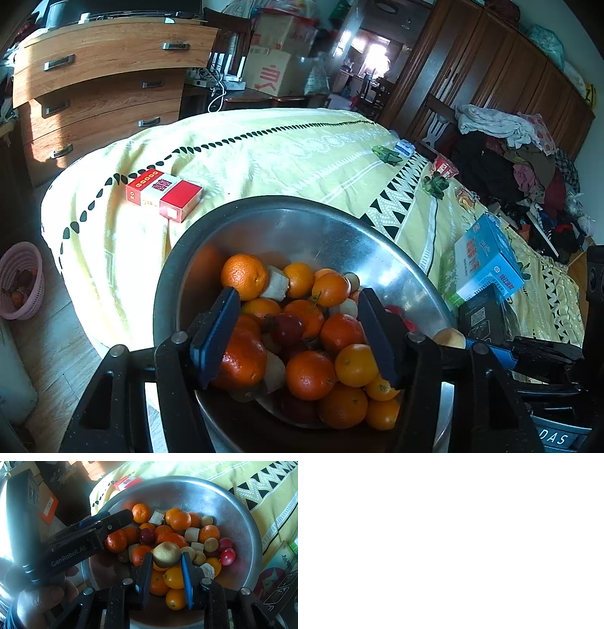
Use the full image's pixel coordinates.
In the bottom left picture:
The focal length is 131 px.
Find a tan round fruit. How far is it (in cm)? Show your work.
Location: (166, 554)
Opposite edges: (160, 543), (173, 566)
Apparent size = √((173 − 160)² + (566 − 543)²) = 26 px
Actual size ≈ 2.3 cm
Distance = focal length × actual size / apparent size = 131 × 2.3 / 26 = 11.6 cm
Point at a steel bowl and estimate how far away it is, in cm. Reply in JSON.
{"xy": [241, 517], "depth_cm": 19.4}
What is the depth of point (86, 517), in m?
1.111
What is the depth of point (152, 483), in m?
0.265
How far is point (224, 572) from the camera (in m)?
0.192
